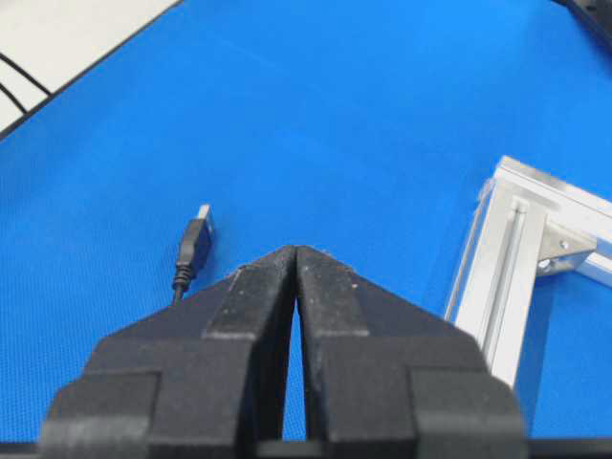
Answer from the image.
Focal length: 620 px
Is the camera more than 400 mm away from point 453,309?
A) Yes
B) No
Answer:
B
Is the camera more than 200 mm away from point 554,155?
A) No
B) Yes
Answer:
B
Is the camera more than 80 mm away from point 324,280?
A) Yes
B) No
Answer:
A
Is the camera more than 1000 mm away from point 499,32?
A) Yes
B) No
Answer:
B
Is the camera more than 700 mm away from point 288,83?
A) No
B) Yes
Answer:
A
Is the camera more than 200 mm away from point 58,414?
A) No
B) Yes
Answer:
A
